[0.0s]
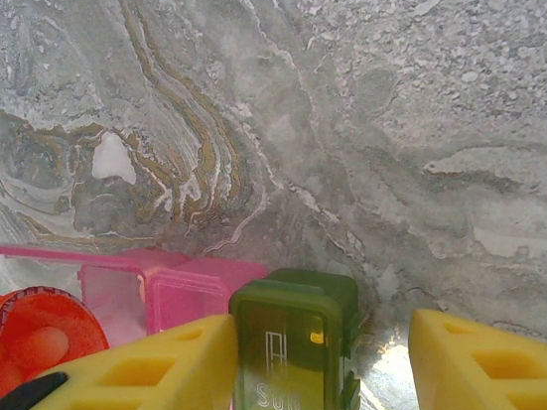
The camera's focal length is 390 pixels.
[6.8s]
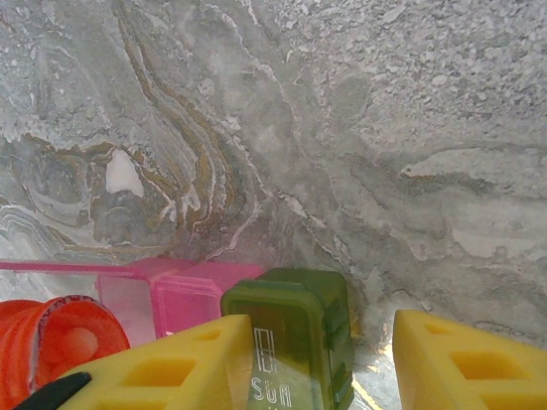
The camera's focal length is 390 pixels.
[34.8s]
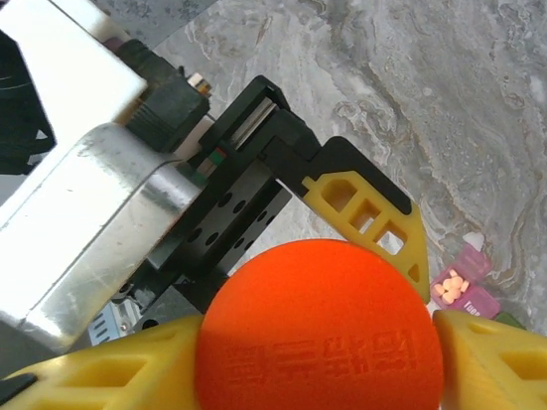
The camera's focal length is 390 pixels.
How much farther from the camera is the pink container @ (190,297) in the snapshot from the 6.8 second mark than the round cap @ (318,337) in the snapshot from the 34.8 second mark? 3 cm
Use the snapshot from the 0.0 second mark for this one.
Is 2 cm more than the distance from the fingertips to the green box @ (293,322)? yes
